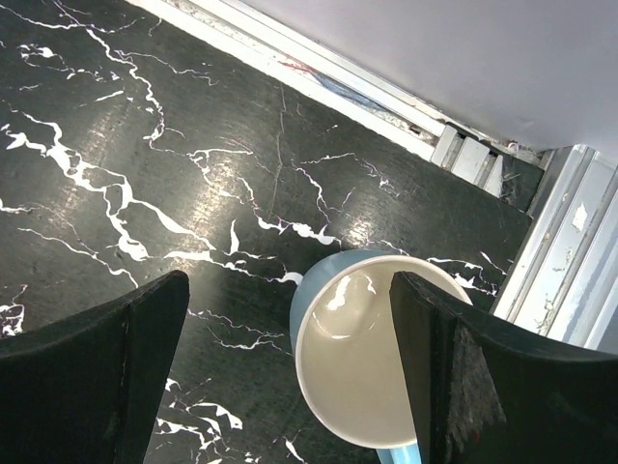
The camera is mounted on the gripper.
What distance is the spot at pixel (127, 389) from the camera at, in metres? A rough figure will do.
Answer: roughly 0.10 metres
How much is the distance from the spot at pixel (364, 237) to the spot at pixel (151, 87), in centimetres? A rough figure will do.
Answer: roughly 17 centimetres
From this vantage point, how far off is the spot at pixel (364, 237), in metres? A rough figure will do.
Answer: roughly 0.26 metres
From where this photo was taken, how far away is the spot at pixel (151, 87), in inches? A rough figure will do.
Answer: roughly 9 inches
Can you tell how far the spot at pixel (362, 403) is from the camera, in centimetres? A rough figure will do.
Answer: roughly 17 centimetres
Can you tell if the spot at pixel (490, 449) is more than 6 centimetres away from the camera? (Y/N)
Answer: Y
